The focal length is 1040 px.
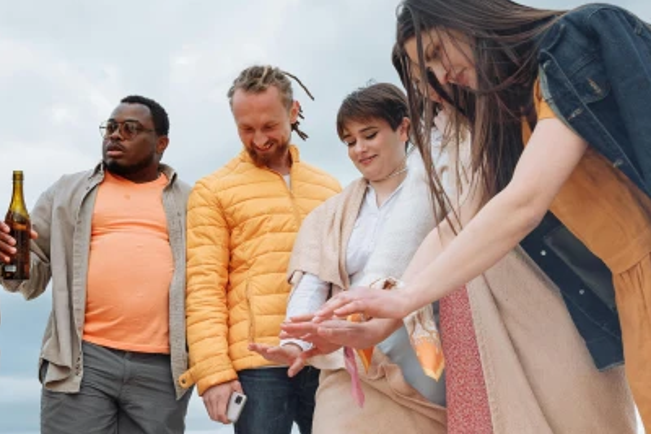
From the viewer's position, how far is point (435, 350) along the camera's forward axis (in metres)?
2.90

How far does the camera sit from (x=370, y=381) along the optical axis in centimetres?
311

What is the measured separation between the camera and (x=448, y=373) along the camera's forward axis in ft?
9.23

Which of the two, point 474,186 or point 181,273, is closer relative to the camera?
point 474,186

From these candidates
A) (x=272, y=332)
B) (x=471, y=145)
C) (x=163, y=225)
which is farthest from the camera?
(x=163, y=225)

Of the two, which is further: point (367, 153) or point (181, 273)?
point (181, 273)

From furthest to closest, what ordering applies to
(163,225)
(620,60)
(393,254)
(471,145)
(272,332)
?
(163,225) → (272,332) → (393,254) → (471,145) → (620,60)

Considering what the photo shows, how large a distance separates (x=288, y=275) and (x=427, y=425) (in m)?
0.74

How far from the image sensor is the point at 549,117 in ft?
7.19

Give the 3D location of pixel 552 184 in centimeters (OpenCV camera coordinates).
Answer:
(47, -7, 217)

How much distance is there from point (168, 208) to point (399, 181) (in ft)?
5.19

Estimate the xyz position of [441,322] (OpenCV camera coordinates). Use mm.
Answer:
(318, 289, 2871)

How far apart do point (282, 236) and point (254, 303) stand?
30 cm

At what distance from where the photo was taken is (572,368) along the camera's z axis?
2520mm

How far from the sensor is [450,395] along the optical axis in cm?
280

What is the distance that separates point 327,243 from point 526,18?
1.28 metres

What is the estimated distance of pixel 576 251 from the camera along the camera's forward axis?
251 centimetres

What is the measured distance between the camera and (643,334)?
7.25ft

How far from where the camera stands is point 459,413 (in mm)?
2730

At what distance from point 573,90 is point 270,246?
7.28 ft

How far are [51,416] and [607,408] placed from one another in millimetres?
2617

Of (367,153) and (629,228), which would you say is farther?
(367,153)

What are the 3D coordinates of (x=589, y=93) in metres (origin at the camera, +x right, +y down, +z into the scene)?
(0.54, -0.25, 2.14)
